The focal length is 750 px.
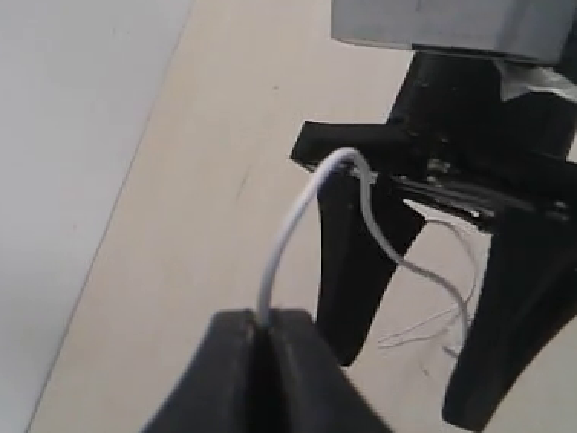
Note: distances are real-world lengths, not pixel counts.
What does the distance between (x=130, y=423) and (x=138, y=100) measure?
335mm

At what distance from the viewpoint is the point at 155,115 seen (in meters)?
0.795

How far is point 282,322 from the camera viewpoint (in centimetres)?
11.3

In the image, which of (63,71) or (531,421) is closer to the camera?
(531,421)

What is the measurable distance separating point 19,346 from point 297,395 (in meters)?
0.645

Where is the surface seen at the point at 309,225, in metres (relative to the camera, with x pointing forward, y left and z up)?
(0.670, -0.019, -0.008)

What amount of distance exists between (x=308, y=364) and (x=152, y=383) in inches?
22.77

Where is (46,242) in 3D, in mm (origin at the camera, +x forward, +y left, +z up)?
(693, 224, -24)

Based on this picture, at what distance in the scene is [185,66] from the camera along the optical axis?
2.669 feet

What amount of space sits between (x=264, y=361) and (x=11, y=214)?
1.954ft

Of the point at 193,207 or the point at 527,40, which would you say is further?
the point at 193,207

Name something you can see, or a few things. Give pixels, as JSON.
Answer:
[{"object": "cable", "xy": [285, 233]}]

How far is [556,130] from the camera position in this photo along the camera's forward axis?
25.1cm

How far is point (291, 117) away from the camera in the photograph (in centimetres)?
73.4

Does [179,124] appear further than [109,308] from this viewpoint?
Yes

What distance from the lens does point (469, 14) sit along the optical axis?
221 mm

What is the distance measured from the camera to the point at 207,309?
666 millimetres

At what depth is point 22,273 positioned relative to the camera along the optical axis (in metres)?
0.671
